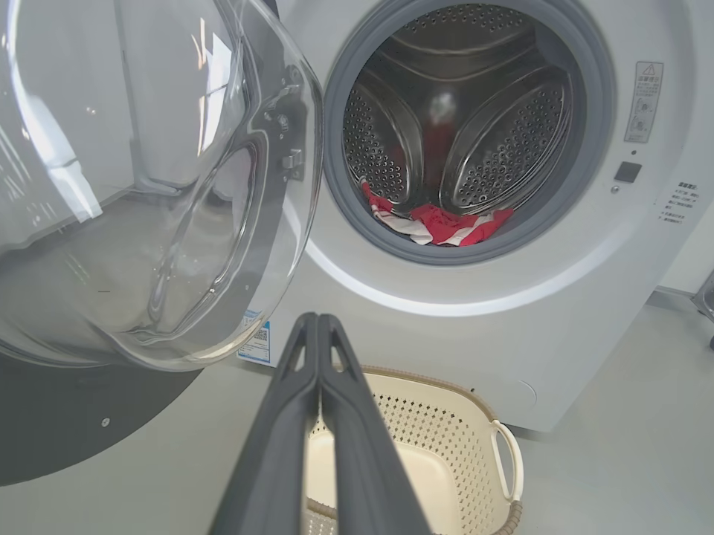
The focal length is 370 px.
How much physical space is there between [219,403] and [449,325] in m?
0.377

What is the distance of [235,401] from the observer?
0.580 metres

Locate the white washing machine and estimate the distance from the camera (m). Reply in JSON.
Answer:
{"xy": [491, 326], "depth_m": 0.513}

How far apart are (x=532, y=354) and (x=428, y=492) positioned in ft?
0.766

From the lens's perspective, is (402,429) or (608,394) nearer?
(402,429)

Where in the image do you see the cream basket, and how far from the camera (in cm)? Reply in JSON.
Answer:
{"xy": [432, 453], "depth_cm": 53.9}

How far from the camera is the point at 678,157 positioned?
383mm

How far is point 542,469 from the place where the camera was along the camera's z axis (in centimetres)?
58.0

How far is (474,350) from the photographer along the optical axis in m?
0.537

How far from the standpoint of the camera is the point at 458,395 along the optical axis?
50.3cm

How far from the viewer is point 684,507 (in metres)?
0.573

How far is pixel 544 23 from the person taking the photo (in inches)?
13.68

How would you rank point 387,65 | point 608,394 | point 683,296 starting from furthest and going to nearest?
point 683,296
point 608,394
point 387,65

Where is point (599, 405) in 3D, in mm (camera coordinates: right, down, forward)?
(446, 256, 725)

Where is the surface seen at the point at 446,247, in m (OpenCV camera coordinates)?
(0.115, -0.025, 0.492)

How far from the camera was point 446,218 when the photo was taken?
53.0 cm

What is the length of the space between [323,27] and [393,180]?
325 millimetres

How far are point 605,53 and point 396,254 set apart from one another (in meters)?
0.296

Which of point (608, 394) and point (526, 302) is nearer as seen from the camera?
point (526, 302)
